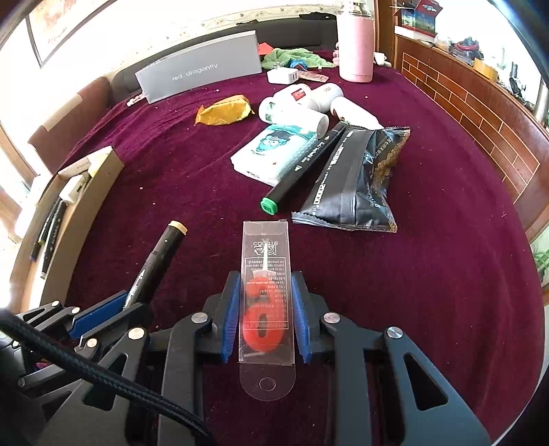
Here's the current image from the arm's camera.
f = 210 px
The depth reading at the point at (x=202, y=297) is 13.6 centimetres.
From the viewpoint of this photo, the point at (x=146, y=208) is 19.6 centimetres away.
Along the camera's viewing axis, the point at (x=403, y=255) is 12.7 centimetres out.
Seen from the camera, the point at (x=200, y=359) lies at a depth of 6.0 centimetres.
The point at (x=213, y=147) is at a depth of 23.4 centimetres.
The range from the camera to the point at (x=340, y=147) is 16.3 centimetres.
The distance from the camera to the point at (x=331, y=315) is 7.7 centimetres.
